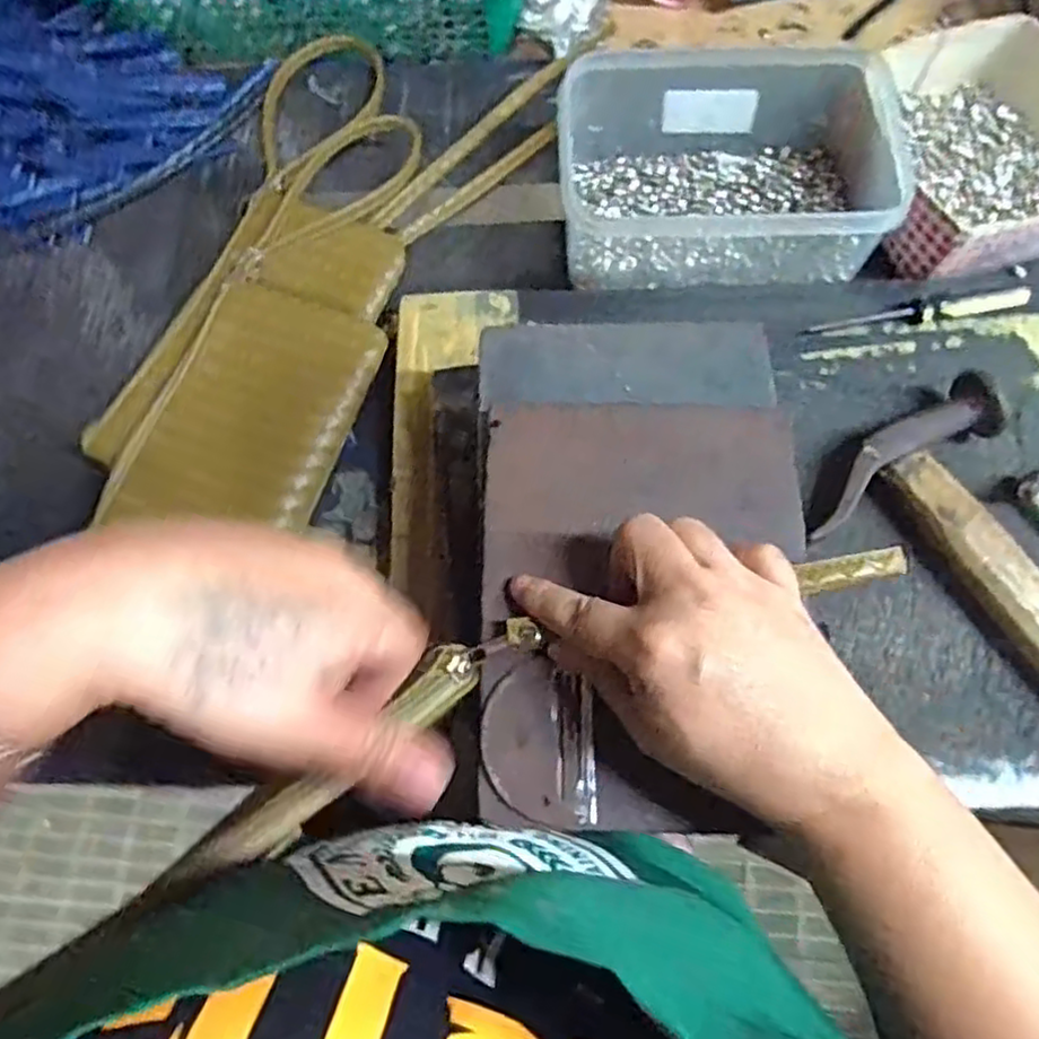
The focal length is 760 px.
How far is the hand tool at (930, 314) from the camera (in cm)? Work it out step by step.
Edges: (802, 330), (1030, 300)
Physical size across the view ≈ 13.5 cm
Size in pixels = √((1030 - 802)² + (330 - 300)²) = 230 px
Distance = focal length × physical size / size in pixels = 760 × 13.5 / 230 = 44.6 cm
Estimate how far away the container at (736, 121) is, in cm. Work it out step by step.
Edges: (558, 167), (914, 169)
Physical size across the view ≈ 22.2 cm
Size in pixels = √((914 - 558)² + (169 - 167)²) = 356 px
Distance = focal length × physical size / size in pixels = 760 × 22.2 / 356 = 47.4 cm
